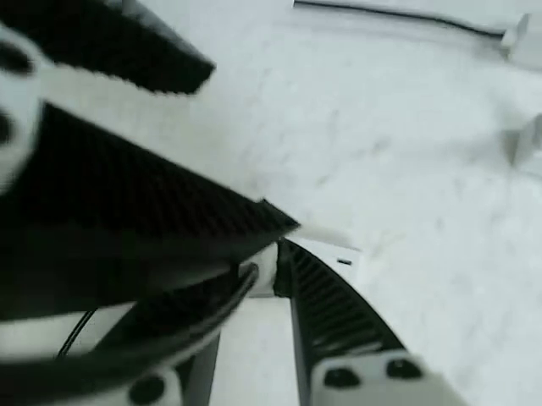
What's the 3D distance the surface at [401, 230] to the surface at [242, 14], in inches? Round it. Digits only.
8
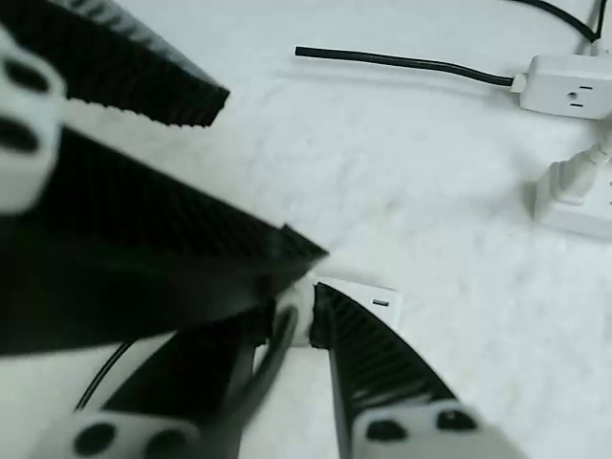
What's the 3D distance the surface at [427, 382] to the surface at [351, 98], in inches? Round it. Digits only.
9
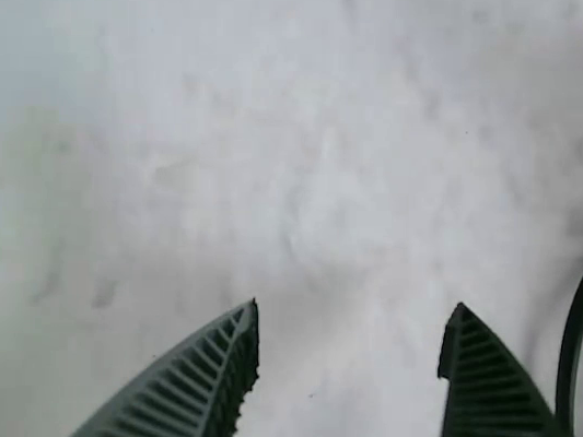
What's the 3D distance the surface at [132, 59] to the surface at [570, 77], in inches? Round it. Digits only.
5
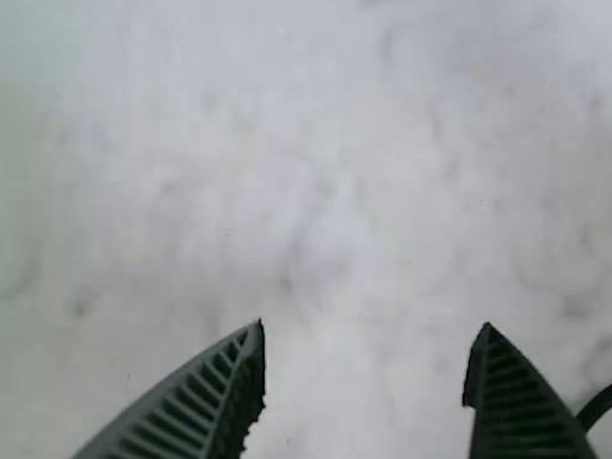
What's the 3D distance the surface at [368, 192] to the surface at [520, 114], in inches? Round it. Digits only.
2
